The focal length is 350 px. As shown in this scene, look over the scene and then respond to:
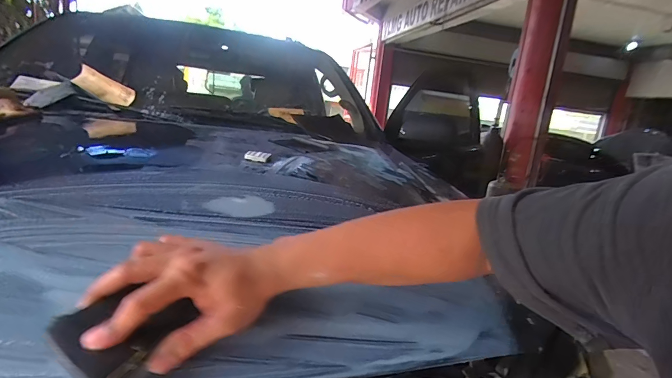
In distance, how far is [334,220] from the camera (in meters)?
0.560

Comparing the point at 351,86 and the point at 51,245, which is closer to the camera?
the point at 51,245

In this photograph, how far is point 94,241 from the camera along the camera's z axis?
402 millimetres

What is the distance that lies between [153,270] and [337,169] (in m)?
0.570

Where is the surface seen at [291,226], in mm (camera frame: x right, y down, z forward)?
(-65, 56, 515)

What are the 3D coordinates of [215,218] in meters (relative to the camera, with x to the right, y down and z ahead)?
(-0.170, 0.041, 0.492)

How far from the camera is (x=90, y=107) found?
1145mm

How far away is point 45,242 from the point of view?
0.388 metres

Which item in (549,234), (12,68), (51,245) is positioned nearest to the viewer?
(549,234)

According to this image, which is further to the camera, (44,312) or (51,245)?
(51,245)

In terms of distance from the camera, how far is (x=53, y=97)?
112.0 centimetres

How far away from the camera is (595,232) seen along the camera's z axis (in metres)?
0.267

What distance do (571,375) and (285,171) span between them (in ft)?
1.901

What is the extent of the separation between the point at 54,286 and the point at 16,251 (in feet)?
0.267

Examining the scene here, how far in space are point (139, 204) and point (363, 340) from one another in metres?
0.357

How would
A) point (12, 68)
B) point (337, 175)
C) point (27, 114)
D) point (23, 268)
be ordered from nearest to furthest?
point (23, 268), point (337, 175), point (27, 114), point (12, 68)

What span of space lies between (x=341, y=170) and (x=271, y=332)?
546 millimetres

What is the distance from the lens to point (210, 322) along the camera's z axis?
292 millimetres

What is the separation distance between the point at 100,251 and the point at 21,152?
753 mm

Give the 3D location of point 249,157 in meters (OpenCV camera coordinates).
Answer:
(-0.190, -0.070, 0.774)

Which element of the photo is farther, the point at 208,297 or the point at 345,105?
the point at 345,105

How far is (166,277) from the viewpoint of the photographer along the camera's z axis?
0.288 m

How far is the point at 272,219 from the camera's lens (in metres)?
0.523
